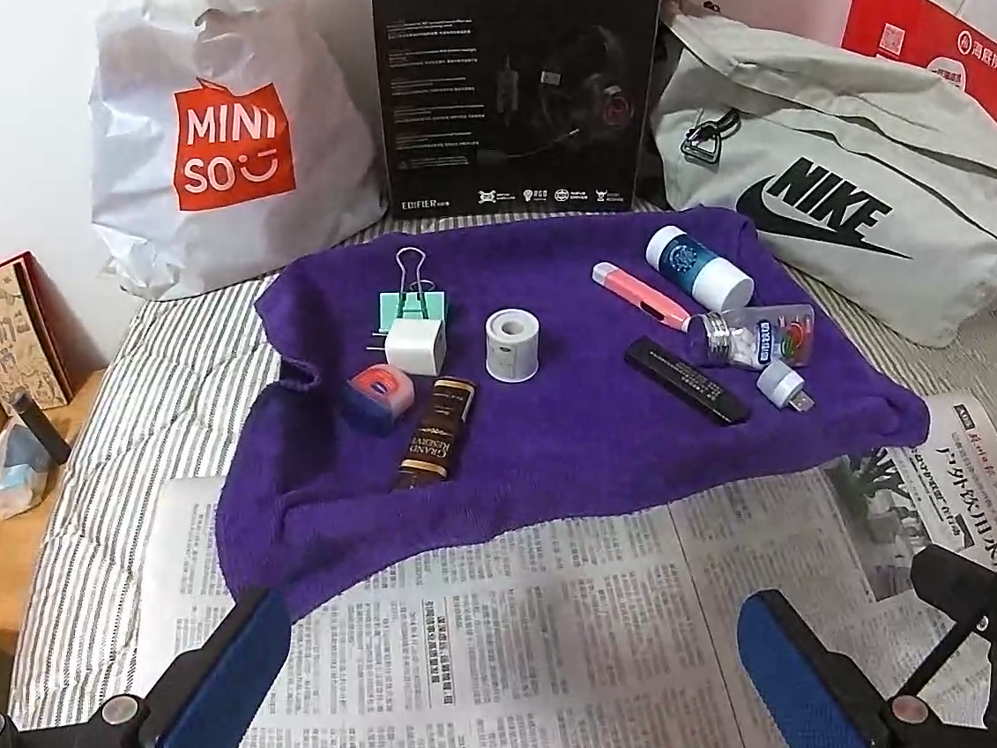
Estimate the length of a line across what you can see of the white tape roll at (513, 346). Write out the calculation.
Actual size ≈ 4.1 cm
Edge pixels: (512, 309), (512, 383)
Size in the image = 383 − 309 = 74 px
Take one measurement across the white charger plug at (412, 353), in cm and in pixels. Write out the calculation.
Actual size ≈ 3.2 cm
Edge pixels: (412, 375), (414, 319)
Size in the image = √((414 − 412)² + (375 − 319)²) = 56 px
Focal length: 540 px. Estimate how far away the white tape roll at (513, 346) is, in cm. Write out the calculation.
Distance = focal length × actual size / size in the image = 540 × 4.1 / 74 = 29.9 cm
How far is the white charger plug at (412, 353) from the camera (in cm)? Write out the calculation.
Distance = focal length × actual size / size in the image = 540 × 3.2 / 56 = 30.9 cm
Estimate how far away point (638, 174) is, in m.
0.456
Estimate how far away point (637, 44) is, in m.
0.318
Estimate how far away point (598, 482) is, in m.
0.235
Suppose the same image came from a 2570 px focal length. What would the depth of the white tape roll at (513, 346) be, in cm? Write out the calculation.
Distance = focal length × actual size / size in the image = 2570 × 4.1 / 74 = 142.4 cm
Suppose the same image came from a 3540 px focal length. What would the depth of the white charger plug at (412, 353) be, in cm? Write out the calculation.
Distance = focal length × actual size / size in the image = 3540 × 3.2 / 56 = 202.3 cm
